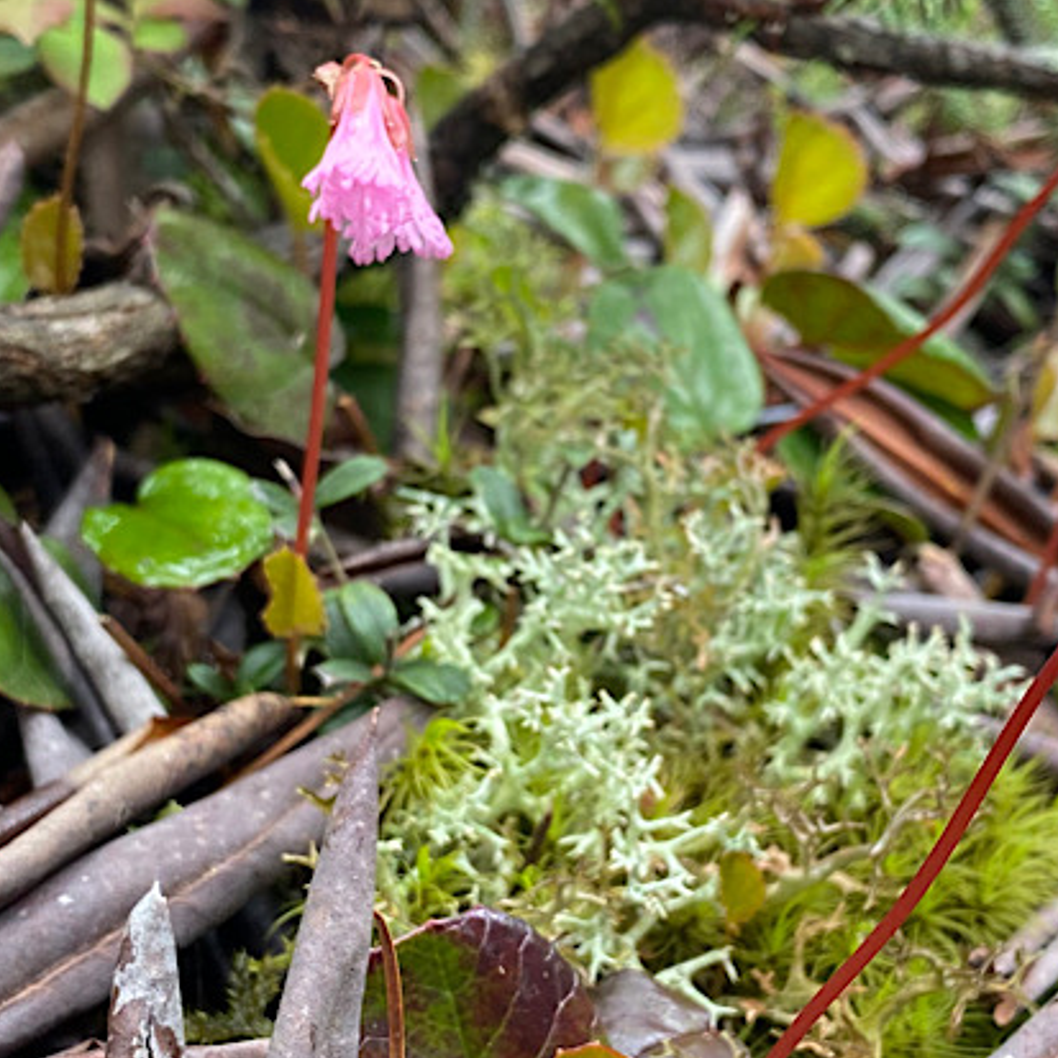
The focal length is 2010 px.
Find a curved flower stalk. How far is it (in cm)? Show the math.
Pixel: (357, 221)
Endpoints: (303, 559), (382, 67)
Span in the image = √((382 - 303)² + (559 - 67)²) = 498 px
Real span ≈ 5.5 cm
Distance from the camera = focal length × real span / span in the image = 2010 × 5.5 / 498 = 22.2 cm
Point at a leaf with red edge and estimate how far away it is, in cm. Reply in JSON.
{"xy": [477, 1056], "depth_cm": 20.4}
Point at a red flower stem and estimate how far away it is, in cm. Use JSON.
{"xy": [908, 895], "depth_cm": 18.4}
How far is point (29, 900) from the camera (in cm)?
21.1
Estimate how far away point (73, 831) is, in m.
0.22
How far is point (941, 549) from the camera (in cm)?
31.0
